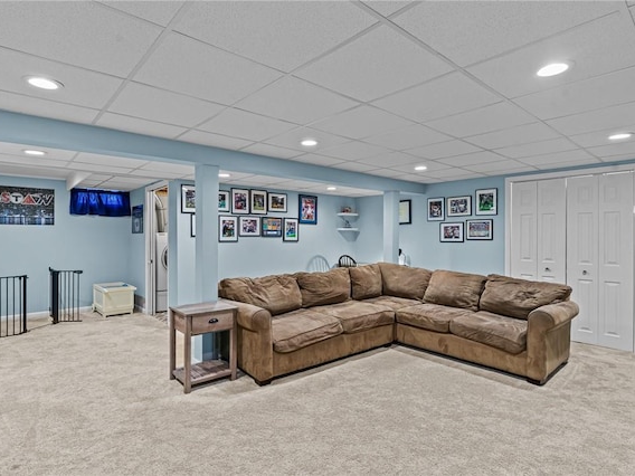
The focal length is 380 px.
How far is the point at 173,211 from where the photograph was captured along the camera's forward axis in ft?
18.5

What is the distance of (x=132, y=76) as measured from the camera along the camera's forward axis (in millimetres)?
2116

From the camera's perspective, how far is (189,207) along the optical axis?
5.65m

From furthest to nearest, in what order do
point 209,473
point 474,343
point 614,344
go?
point 614,344 → point 474,343 → point 209,473

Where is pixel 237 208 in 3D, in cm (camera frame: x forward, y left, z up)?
(633, 135, 50)

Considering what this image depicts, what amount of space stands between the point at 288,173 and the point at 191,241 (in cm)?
211

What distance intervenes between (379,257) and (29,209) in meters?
6.31

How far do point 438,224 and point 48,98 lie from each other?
5.63 meters

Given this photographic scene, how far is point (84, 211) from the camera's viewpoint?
653 cm

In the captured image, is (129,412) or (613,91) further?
(129,412)

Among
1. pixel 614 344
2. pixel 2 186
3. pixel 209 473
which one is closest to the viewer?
pixel 209 473

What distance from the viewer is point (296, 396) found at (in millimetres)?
3182

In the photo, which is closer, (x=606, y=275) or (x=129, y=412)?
(x=129, y=412)

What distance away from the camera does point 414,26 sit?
5.42 feet

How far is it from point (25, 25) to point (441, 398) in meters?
3.59

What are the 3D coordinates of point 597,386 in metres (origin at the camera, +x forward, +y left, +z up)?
(3.51, -2.53, -1.34)

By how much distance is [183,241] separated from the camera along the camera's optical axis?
18.4 ft

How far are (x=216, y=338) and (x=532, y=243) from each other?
14.5ft

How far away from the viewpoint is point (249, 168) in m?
4.13

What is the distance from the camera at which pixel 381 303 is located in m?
4.95

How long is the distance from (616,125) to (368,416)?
3060 millimetres

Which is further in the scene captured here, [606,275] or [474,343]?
[606,275]

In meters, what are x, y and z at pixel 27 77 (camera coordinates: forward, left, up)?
(2.10, 1.64, 0.91)
